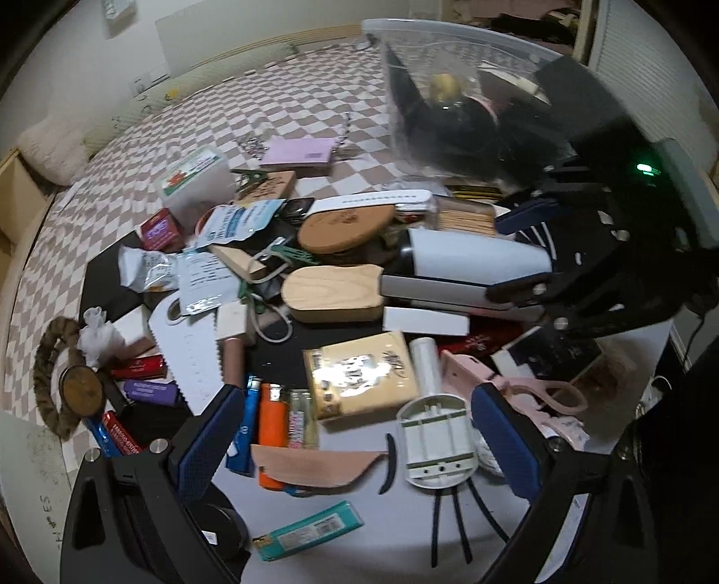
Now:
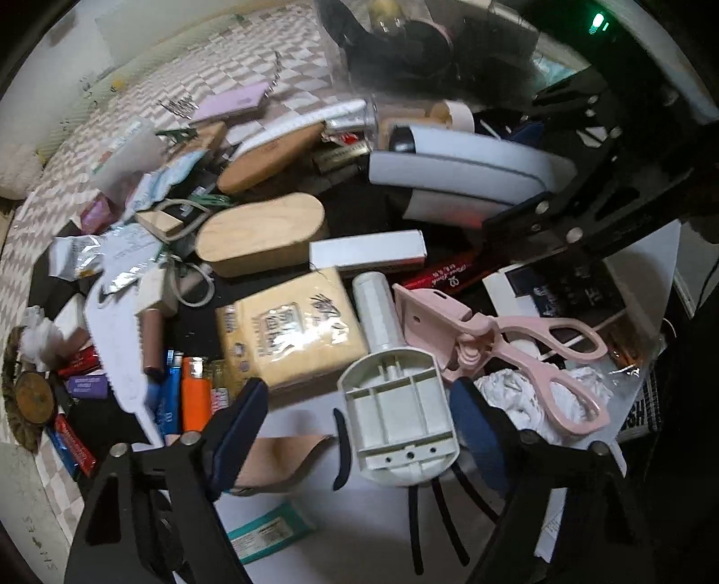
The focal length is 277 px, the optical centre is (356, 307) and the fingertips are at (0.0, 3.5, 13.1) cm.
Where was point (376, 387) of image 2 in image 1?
[423, 420]
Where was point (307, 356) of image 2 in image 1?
[377, 395]
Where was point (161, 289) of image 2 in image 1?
[244, 323]
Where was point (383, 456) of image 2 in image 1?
[422, 468]
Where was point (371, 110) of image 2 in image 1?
[434, 201]
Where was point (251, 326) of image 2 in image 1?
[335, 368]
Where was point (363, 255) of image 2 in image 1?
[425, 325]
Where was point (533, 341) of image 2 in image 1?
[533, 395]
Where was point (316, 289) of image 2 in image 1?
[387, 346]
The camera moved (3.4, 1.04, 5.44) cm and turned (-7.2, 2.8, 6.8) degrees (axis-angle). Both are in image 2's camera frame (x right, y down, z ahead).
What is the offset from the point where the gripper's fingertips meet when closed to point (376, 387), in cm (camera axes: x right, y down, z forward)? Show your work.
Same point in image 1: (423, 420)
Lens distortion: too large to triangulate
Estimated depth ≈ 12.7 cm
Right of the camera ≈ 1.0 cm
Down from the camera ≈ 3.8 cm
From the fingertips = (right, down, depth) − fingertips = (1.0, 3.8, 12.7) − (0.0, 3.5, 13.1) = (1.0, 0.3, -0.4) cm
Between the fingers? yes
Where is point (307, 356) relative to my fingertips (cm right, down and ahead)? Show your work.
Same point in image 1: (377, 395)
Lens distortion: small
With the camera's turn undone = (377, 395) rotated by (7.2, -2.8, -6.8) degrees = (371, 356)
Shift in x = 371 − 307 = 64 px
Pixels from centre = 371 − 356 = 15 px
Depth = (focal length × move right − pixels from centre × move ahead) / shift = (277 × 3.4 − 15 × 5.44) / 64 = (941.8 − 81.6) / 64 = 860.2 / 64 = 13.4 cm
Right of the camera = (x − centre x) × depth / focal length = (307 − 356) × 13.4 / 277 = -2.4 cm
Down from the camera = (y − centre y) × depth / focal length = (356 − 307) × 13.4 / 277 = 2.4 cm
From the fingertips = (right, down, depth) − fingertips = (-2.4, 2.4, 13.4) − (0.0, 3.5, 13.1) = (-2.4, -1.1, 0.3) cm
Between the fingers? maybe
